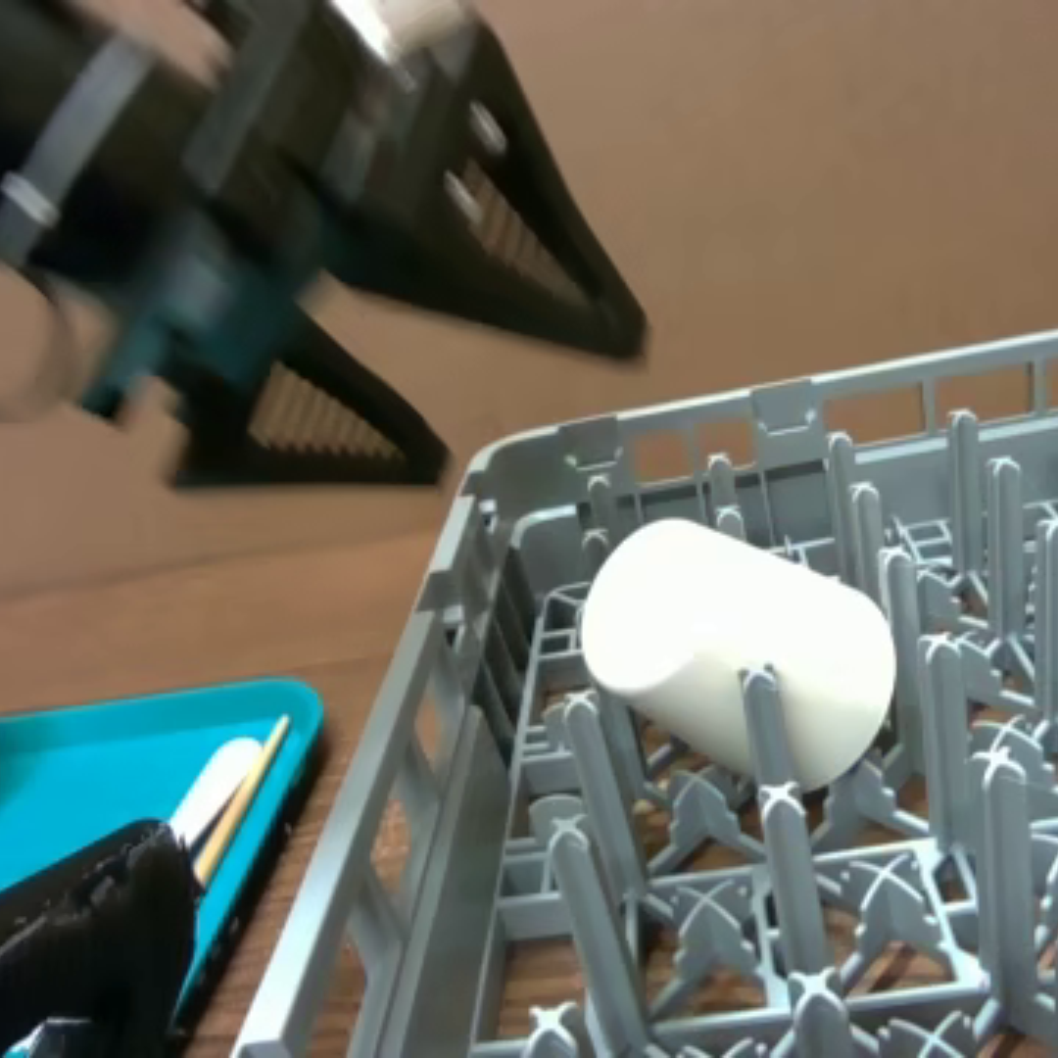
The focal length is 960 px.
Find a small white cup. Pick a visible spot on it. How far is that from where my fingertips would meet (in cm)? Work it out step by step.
Where the fingertips would meet: pixel (634, 874), depth ≈ 9.5 cm
Small white cup: pixel (700, 612), depth ≈ 28.7 cm
Forward = object depth - fingertip depth = 28.7 - 9.5 = 19.2 cm
Right of the fingertips ≈ 1.9 cm
Down from the fingertips ≈ -0.8 cm
Distance = sqrt(forward^2 + right^2 + down^2) = sqrt(19.2^2 + 1.9^2 + (-0.8)^2) = 19.3 cm
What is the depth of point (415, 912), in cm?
26.6
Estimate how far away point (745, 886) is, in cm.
30.6
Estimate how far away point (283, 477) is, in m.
0.278
